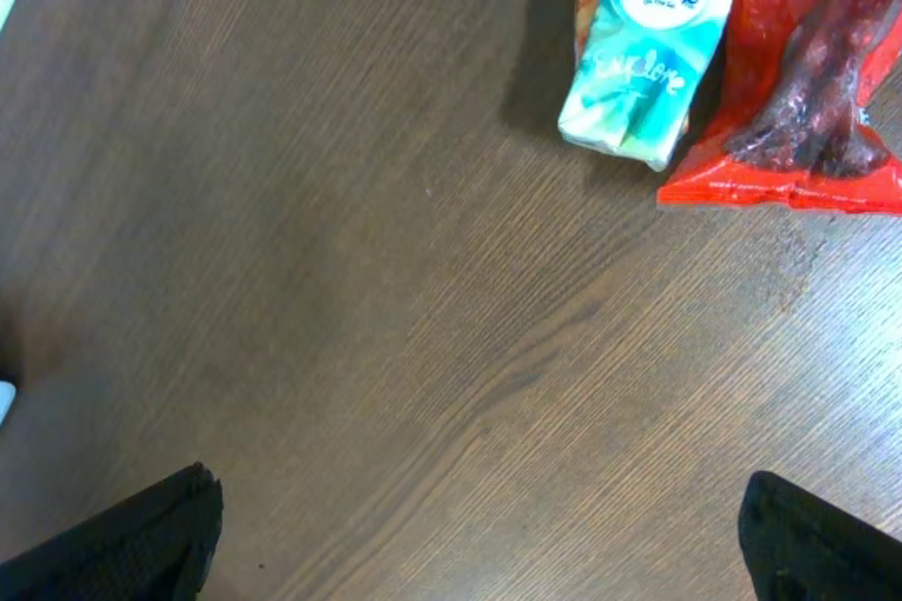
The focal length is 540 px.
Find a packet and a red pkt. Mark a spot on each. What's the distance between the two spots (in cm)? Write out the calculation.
Packet: at (647, 44), depth: about 23.3 cm
Red pkt: at (789, 149), depth: about 22.1 cm
Offset in the image plane: about 7.3 cm
Depth offset = 23.3 - 22.1 = 1.2 cm
Straight-line distance = sqrt(offset in the image plane^2 + depth offset^2) = sqrt(7.3^2 + 1.2^2) = 7.4 cm
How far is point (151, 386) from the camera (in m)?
0.372
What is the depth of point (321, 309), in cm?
33.6
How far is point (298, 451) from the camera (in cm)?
35.0
